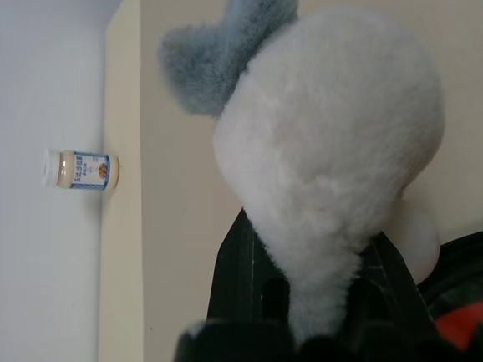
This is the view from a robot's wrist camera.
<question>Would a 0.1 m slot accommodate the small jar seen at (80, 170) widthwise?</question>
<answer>Yes.</answer>
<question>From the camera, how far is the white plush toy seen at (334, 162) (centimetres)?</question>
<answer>About 5.8 cm.</answer>
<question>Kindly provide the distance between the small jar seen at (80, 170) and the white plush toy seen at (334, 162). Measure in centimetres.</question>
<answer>About 52.9 cm.</answer>
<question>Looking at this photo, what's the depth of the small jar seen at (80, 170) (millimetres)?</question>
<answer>About 495 mm.</answer>
